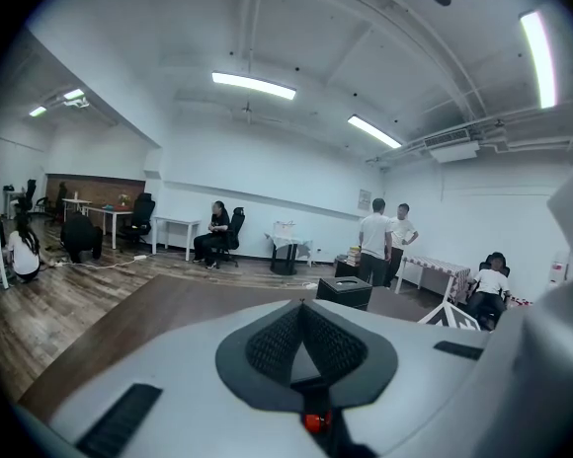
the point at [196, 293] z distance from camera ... 0.595 m
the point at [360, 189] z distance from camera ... 4.270 m
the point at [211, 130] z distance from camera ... 3.182 m
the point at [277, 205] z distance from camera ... 3.832 m
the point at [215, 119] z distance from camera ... 3.153 m
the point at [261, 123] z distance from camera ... 3.400 m
